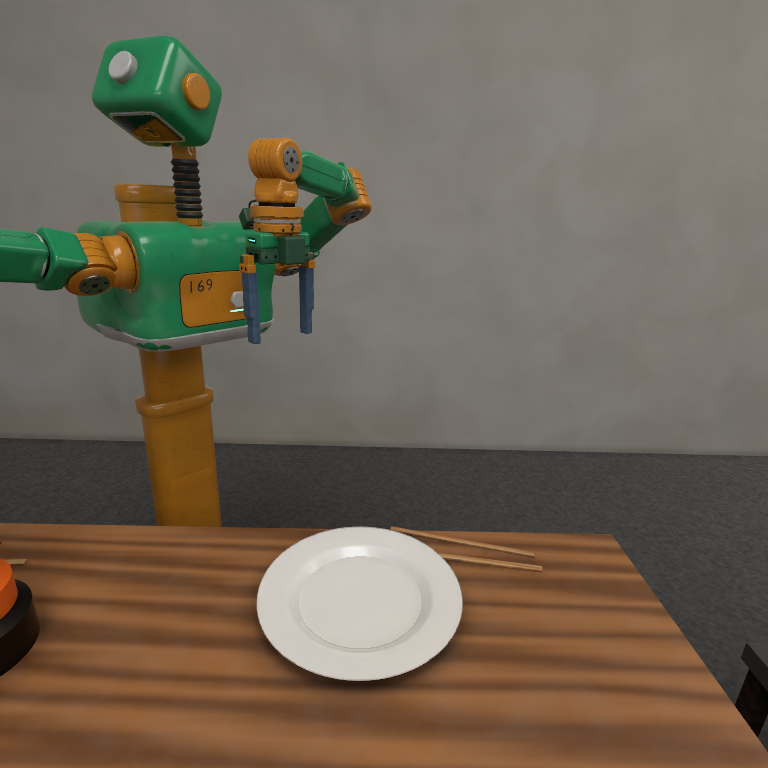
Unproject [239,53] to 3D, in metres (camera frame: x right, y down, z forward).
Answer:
(-0.594, -1.359, 2.056)

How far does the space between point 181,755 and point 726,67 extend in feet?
9.411

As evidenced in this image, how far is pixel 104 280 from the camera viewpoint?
74.6 cm

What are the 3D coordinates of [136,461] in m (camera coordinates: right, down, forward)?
(-1.214, 0.380, 2.452)

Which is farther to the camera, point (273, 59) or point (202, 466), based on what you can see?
point (273, 59)

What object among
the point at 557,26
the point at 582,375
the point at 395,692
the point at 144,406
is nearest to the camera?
the point at 395,692

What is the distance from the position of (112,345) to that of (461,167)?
187.0 centimetres

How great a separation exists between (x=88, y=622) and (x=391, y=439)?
2120mm

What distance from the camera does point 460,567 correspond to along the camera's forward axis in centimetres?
71.4

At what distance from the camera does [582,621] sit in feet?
2.065

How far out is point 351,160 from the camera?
7.232 feet

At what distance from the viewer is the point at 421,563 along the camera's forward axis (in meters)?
0.696

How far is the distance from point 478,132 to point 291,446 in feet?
5.768

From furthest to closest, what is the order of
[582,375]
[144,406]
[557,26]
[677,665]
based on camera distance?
1. [582,375]
2. [557,26]
3. [144,406]
4. [677,665]

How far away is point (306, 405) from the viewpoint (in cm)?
260.2

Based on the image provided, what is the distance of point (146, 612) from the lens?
0.616 meters

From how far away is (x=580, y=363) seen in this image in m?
2.557

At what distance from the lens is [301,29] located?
2032 mm

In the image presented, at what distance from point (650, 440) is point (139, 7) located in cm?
311.1

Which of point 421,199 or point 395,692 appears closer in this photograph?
point 395,692

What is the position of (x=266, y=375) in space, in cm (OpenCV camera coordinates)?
(-59.7, -4.3, 254.0)

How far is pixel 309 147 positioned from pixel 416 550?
197.4cm
